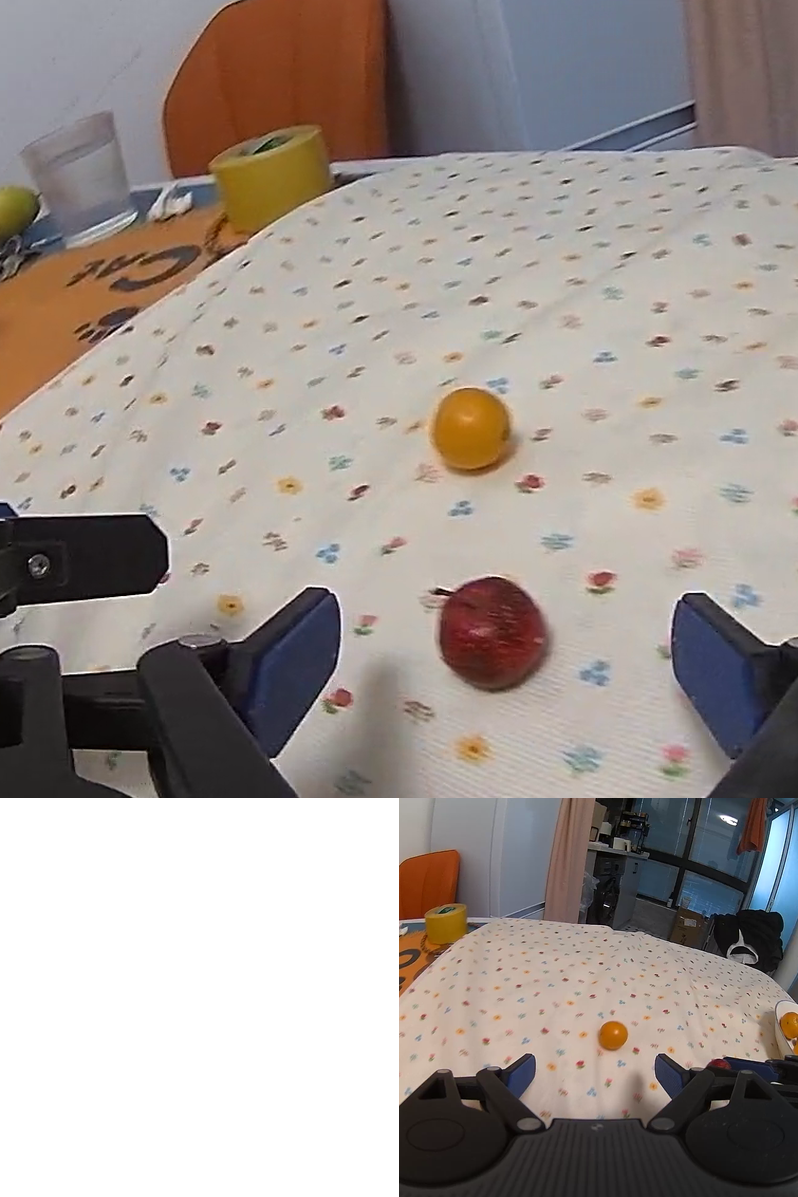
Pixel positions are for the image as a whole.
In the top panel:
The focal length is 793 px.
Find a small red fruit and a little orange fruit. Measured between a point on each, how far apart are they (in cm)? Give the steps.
Small red fruit: at (493, 633), depth ~ 17.5 cm
Little orange fruit: at (471, 430), depth ~ 24.0 cm
Difference across the image ~ 4.6 cm
Depth difference = 24.0 - 17.5 = 6.5 cm
Straight-line distance = sqrt(difference across the image**2 + depth difference**2) = sqrt(4.6**2 + 6.5**2) = 8.0 cm
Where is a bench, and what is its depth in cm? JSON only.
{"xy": [747, 311], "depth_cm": 29.8}
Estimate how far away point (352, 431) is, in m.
0.28
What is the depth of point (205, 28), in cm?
115.2
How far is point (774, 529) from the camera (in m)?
0.20
